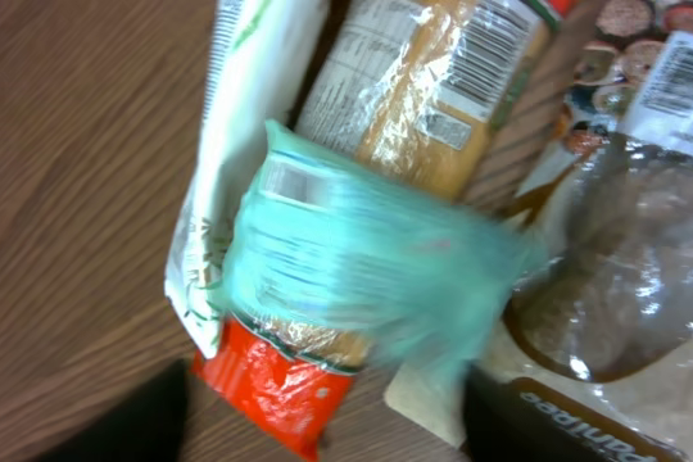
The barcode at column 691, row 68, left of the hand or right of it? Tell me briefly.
Hmm, right.

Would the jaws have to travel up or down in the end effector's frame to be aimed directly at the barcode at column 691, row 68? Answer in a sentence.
Move up.

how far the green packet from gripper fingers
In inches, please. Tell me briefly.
Close to 3.0 in.

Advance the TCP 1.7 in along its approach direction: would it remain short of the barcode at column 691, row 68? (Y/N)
Y.

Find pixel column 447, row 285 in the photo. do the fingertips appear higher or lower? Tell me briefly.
In the photo, the fingertips appear lower than pixel column 447, row 285.

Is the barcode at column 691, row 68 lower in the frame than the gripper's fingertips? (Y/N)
N.

